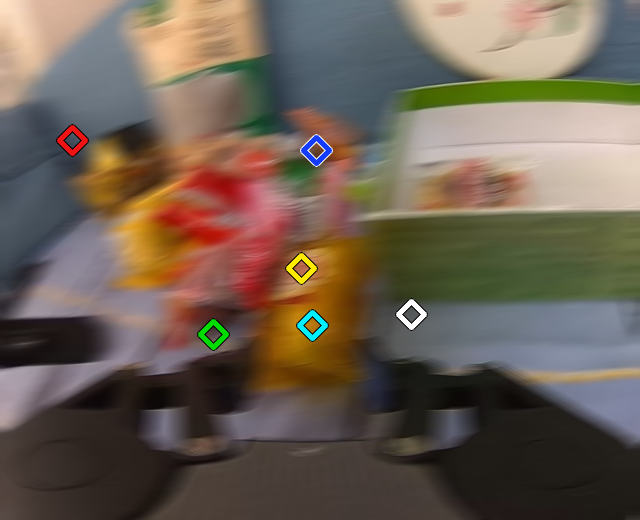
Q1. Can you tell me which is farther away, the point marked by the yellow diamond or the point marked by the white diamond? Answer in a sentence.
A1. The point marked by the white diamond is the more distant one.

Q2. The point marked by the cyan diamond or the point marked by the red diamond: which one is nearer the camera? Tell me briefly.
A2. The point marked by the cyan diamond, it seems.

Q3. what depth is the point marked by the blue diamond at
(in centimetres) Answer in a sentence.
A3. It's 28.8 cm away.

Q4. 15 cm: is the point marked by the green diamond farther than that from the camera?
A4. yes

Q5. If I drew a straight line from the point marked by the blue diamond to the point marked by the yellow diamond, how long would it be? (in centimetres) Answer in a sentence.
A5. That's roughly 15.3 cm.

